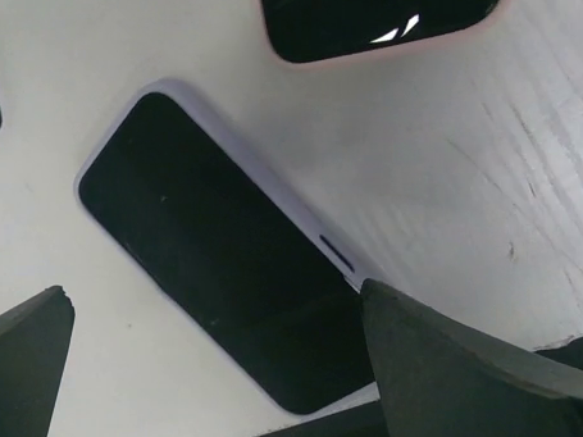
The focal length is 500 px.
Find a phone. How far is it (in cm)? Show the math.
Location: (172, 185)
Edge pixels: (114, 125), (367, 383)
Size in the image = sqrt((367 - 114)**2 + (383 - 125)**2) = 361 px
Physical size ~ 14.7 cm
Distance = focal length * physical size / size in the image = 500 * 14.7 / 361 = 20.4 cm
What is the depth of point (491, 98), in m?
0.156
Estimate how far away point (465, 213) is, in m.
0.173
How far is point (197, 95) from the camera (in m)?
0.190
